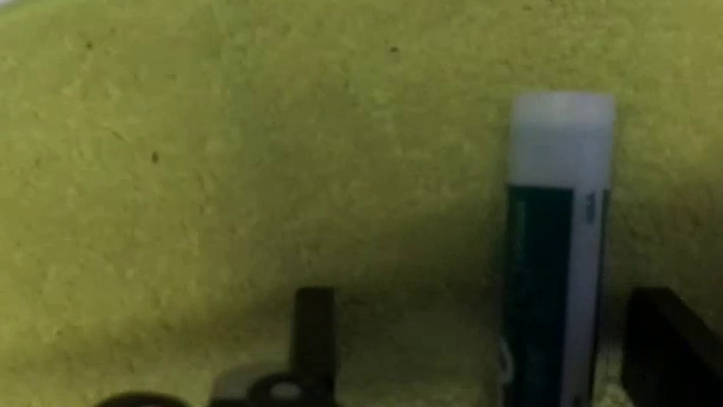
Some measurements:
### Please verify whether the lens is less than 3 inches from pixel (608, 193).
No.

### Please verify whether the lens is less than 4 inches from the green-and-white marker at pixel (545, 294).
No.

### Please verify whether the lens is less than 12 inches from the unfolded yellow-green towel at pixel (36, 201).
Yes.

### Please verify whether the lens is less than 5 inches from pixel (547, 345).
No.

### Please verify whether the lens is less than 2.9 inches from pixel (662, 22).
No.

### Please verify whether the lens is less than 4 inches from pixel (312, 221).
No.

